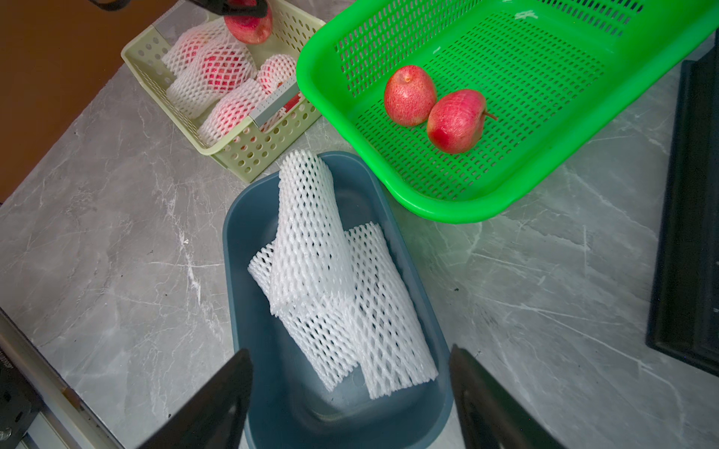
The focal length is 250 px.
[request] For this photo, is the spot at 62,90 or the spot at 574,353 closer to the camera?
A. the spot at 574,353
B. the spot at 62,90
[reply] A
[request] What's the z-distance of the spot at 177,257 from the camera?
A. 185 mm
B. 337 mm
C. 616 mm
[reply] B
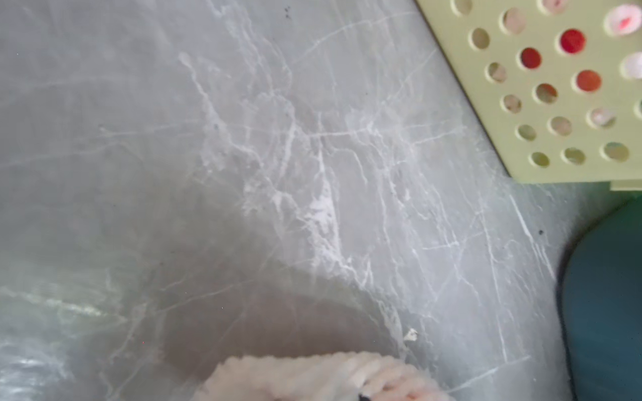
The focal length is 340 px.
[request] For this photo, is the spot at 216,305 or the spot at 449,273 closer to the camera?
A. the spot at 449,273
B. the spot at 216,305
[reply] B
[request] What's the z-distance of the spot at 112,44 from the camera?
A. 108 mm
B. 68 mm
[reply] A
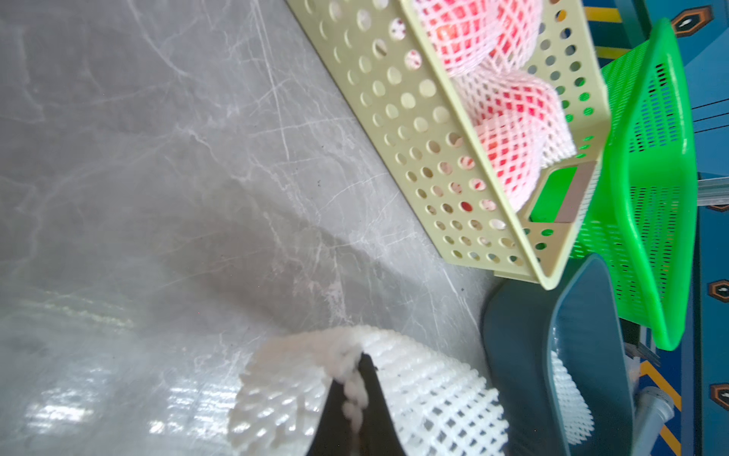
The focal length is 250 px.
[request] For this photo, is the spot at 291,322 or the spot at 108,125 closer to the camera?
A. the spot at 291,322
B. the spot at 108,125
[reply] B
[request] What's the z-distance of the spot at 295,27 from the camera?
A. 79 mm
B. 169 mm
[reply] B
